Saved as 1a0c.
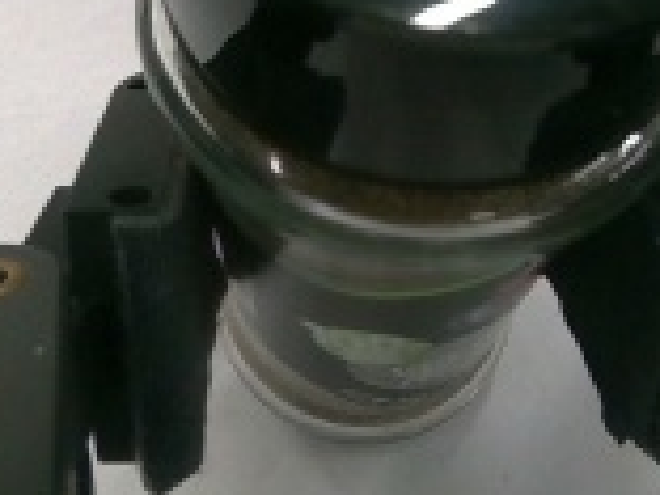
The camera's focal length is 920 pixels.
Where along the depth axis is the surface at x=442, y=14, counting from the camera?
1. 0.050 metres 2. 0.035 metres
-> 2
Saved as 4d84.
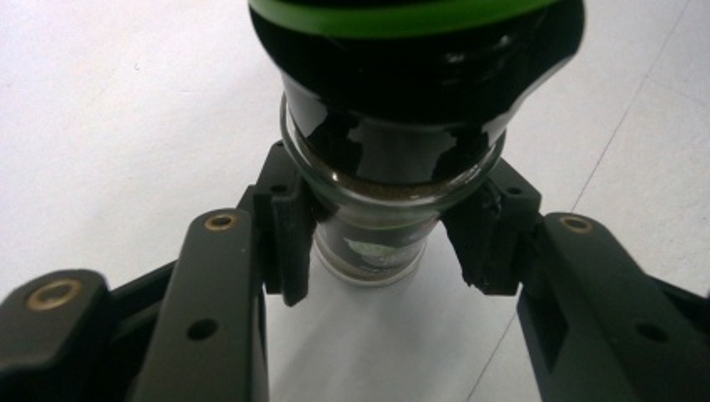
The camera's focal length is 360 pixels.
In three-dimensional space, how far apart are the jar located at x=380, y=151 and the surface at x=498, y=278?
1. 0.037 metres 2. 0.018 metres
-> 1
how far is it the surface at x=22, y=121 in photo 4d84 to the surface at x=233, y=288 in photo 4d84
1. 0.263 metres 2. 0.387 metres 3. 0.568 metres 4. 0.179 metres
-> 4
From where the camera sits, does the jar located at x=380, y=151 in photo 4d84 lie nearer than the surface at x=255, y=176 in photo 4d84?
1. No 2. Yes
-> 2
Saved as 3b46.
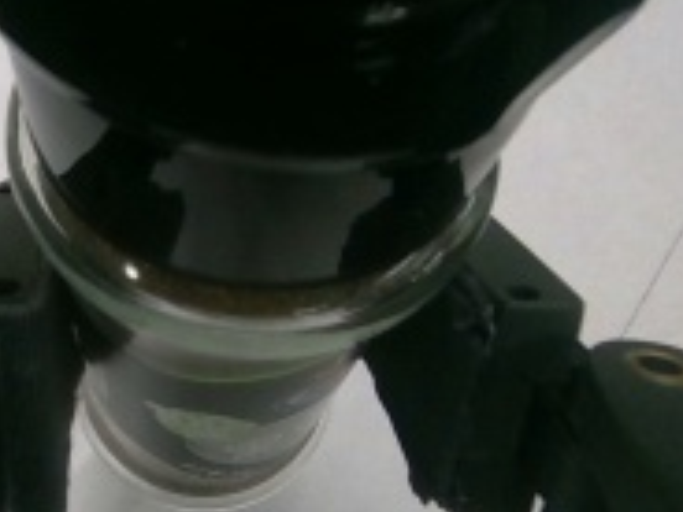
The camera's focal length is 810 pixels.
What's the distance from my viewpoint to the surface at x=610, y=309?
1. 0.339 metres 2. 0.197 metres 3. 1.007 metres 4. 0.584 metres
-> 2
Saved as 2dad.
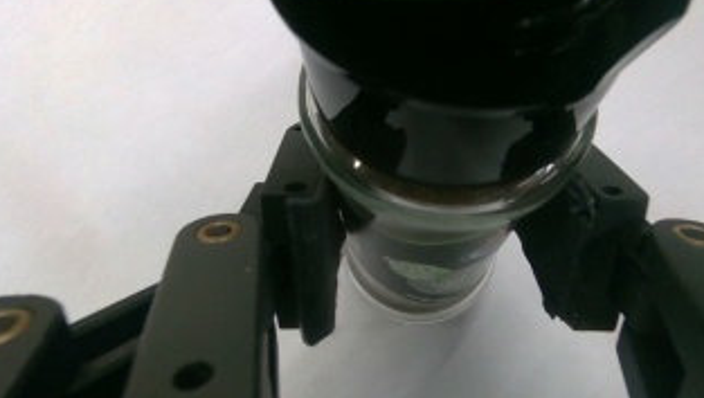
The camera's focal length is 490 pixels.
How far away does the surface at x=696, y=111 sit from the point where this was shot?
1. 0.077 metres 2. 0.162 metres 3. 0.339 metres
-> 2
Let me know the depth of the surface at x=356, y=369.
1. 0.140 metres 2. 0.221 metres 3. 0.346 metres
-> 1
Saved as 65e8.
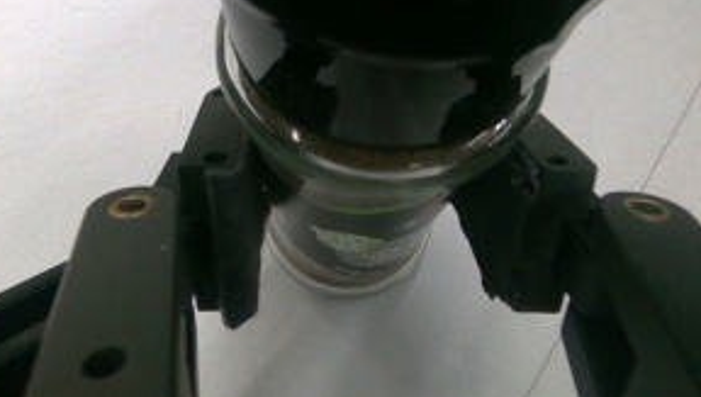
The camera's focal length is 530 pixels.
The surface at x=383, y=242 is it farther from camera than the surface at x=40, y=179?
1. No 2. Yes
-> 1
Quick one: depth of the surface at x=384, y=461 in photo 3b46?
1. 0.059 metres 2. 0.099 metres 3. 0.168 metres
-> 3
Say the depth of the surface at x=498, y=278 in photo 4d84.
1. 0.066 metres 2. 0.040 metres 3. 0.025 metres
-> 1
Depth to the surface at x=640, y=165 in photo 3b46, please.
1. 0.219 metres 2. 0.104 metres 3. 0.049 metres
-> 1
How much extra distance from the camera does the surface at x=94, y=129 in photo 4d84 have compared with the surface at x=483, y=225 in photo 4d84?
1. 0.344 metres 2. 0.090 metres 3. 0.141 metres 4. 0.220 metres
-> 2
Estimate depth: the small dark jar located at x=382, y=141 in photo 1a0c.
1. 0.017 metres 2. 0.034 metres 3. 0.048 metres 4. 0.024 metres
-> 3
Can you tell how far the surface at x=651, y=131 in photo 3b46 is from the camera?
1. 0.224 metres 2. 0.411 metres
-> 1
